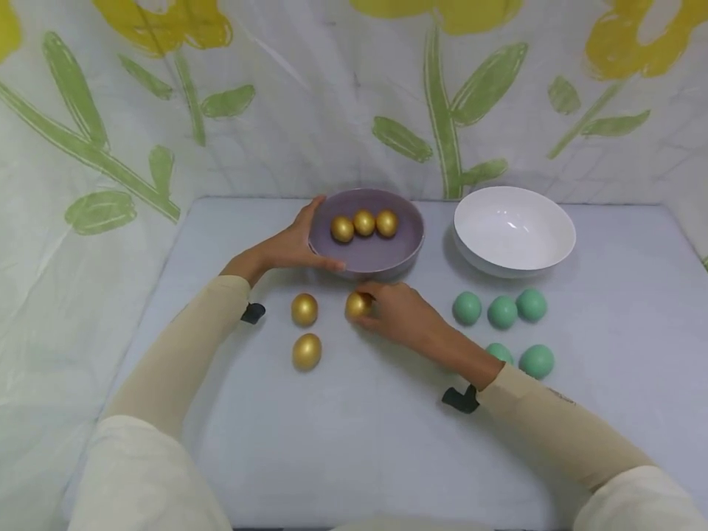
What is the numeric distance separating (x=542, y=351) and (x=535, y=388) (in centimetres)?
14.7

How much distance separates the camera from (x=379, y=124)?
565mm

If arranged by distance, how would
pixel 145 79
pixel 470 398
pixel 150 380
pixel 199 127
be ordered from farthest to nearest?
1. pixel 199 127
2. pixel 145 79
3. pixel 470 398
4. pixel 150 380

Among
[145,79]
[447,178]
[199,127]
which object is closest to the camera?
[145,79]

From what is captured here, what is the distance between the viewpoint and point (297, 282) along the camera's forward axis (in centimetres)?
62.0

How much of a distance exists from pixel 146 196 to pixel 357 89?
39.3cm

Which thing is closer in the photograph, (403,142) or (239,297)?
(239,297)

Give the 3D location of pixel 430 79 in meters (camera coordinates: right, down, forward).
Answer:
(0.107, -0.289, 0.484)

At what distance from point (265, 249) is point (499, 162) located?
43.2 cm

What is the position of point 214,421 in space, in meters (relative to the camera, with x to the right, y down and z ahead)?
(-0.186, 0.232, 0.483)

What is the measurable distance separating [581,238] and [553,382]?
316 mm

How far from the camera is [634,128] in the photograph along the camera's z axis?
1.731ft

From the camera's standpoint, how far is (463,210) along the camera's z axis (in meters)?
0.599

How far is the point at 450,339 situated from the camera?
43.0 cm

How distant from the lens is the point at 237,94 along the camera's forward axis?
20.91 inches

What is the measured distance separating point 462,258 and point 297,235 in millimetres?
297

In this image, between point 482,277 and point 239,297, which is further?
point 482,277

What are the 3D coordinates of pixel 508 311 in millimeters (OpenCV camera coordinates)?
(248, 83, 543)

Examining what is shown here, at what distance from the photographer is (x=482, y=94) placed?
48.9 centimetres

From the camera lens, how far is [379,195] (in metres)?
0.642

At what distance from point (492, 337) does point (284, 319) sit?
1.113ft

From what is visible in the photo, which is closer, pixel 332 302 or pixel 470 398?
pixel 470 398

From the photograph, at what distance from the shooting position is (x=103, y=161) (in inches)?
20.09
